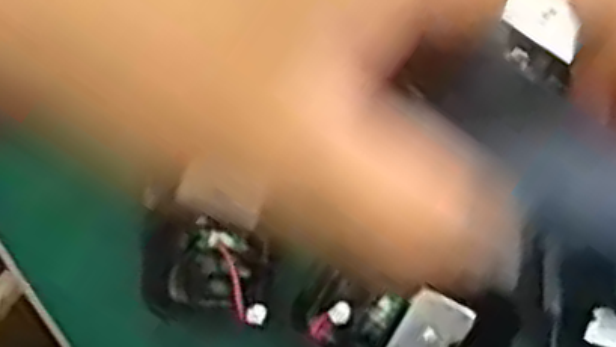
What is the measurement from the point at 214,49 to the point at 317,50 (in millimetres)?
16

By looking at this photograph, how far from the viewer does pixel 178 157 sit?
0.16 meters

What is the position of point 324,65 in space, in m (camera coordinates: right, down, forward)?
(0.003, -0.016, 0.157)

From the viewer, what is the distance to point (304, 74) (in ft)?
0.51

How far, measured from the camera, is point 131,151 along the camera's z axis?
0.535ft

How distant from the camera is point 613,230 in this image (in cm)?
18.0

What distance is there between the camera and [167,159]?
16.3 centimetres

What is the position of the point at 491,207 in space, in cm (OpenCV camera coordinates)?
(3.2, 0.6, 17.7)

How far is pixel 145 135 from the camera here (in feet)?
0.53

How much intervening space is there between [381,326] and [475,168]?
15.8 cm

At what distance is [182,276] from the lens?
1.100ft

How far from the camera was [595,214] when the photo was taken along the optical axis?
179 mm

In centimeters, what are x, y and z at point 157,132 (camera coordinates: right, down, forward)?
(-2.3, -0.6, 16.1)

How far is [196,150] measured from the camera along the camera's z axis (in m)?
0.16
